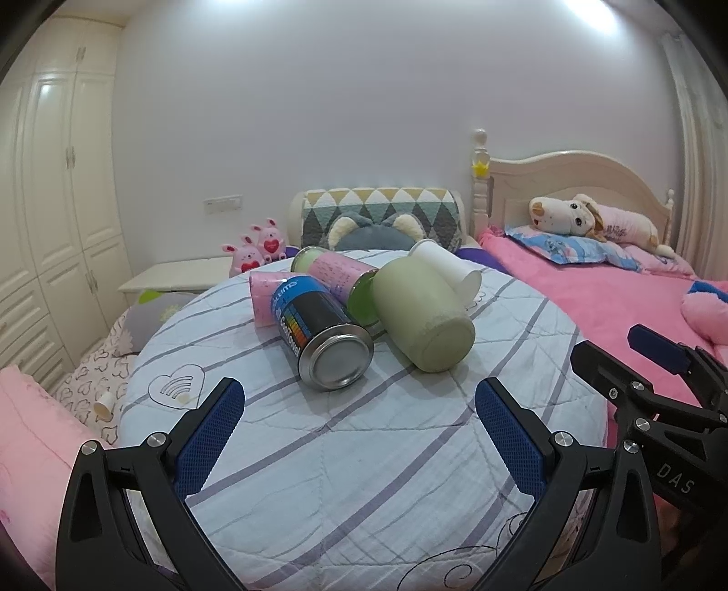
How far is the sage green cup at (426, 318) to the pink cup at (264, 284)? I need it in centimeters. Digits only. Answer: 17.3
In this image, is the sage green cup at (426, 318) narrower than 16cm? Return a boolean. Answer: true
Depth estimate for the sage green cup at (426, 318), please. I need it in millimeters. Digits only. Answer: 220
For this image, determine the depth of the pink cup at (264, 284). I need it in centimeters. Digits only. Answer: 29.0
